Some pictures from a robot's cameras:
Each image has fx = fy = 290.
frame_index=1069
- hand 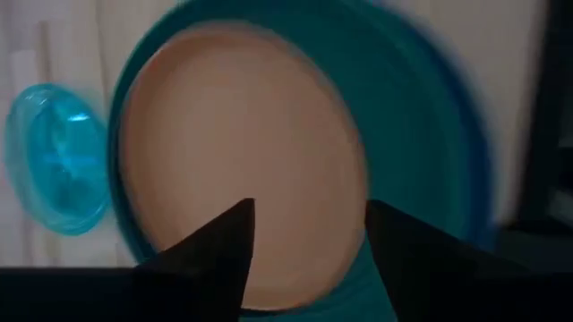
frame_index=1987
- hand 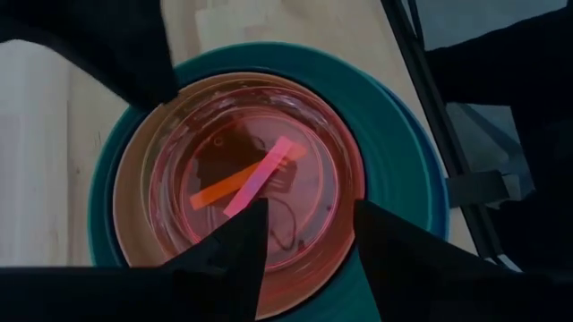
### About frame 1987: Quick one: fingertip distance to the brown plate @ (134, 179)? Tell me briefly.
roughly 17.5 cm

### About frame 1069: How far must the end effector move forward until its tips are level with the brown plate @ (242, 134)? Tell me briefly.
About 10.9 cm.

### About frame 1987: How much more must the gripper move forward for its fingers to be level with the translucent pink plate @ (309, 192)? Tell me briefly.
Around 10.2 cm to go.

